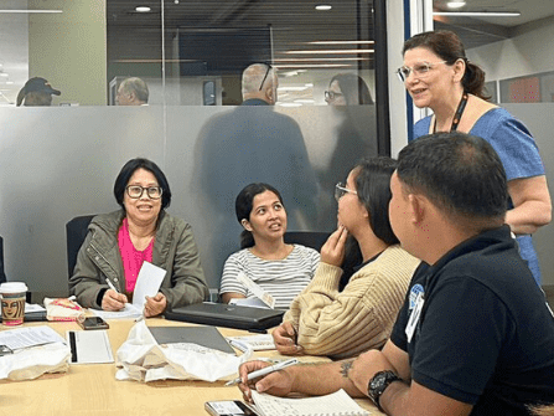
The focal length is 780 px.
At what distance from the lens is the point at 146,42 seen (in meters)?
4.27

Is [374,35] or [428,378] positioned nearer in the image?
[428,378]

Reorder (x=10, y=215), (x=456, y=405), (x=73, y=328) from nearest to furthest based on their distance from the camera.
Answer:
(x=456, y=405) → (x=73, y=328) → (x=10, y=215)

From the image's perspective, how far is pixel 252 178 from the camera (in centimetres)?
443

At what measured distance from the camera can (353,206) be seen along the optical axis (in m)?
2.42

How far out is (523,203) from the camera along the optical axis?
2.77 m

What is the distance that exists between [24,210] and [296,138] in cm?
158

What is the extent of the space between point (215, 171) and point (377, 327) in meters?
2.32

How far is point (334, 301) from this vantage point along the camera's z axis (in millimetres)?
2318

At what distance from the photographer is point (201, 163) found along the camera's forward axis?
4373 mm

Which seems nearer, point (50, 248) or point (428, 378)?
point (428, 378)

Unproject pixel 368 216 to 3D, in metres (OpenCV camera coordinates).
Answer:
(0.26, 0.03, 2.39)

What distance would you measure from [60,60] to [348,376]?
9.54 ft

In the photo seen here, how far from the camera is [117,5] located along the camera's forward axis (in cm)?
423

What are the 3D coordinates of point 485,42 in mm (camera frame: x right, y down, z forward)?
(1119, -902, 4587)

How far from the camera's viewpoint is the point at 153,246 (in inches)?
138

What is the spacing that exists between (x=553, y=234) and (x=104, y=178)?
2498 mm

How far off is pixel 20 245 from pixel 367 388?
111 inches

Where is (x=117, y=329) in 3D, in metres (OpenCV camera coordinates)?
(-0.54, 0.41, 2.60)

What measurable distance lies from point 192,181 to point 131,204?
2.94ft

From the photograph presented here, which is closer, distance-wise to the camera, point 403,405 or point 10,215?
point 403,405

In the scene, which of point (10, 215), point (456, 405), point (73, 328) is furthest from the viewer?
point (10, 215)

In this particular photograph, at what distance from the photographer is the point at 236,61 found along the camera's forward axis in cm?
441
